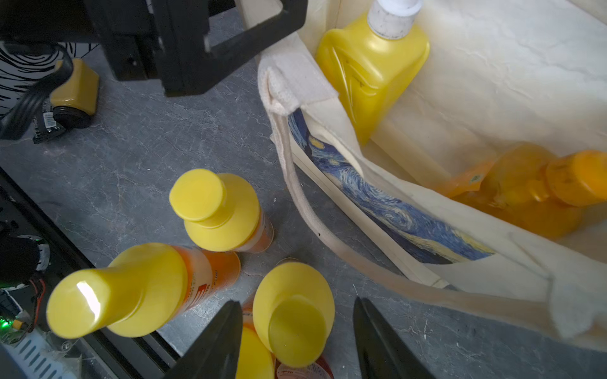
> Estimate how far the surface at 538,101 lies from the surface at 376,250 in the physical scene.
Around 24.3 centimetres
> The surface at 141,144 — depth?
Around 37.5 centimetres
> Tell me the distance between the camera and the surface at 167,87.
Around 9.6 centimetres
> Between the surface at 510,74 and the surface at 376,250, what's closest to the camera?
The surface at 510,74
